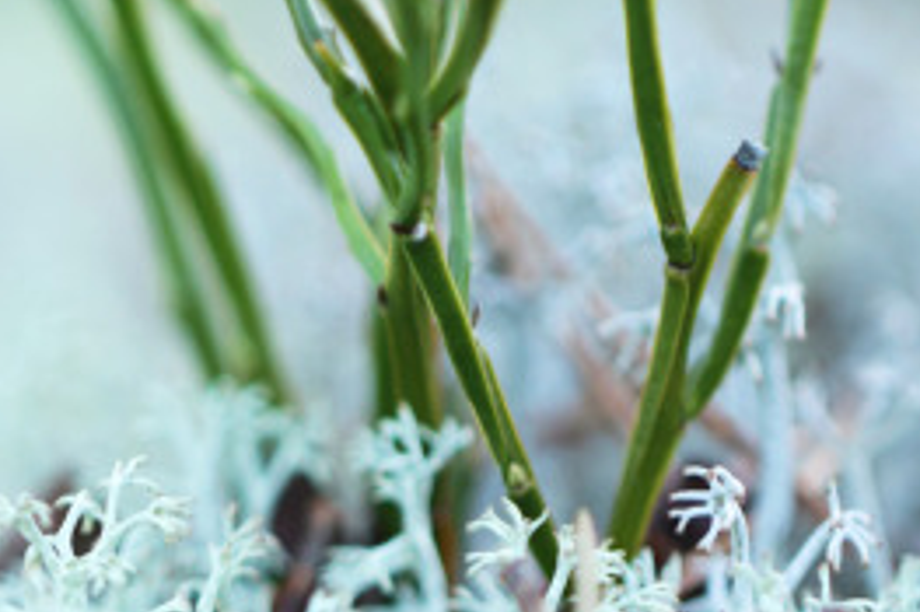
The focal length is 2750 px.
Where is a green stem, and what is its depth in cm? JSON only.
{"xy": [676, 354], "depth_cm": 16.3}
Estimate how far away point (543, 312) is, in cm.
19.1
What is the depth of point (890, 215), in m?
0.242
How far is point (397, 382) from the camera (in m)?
0.172
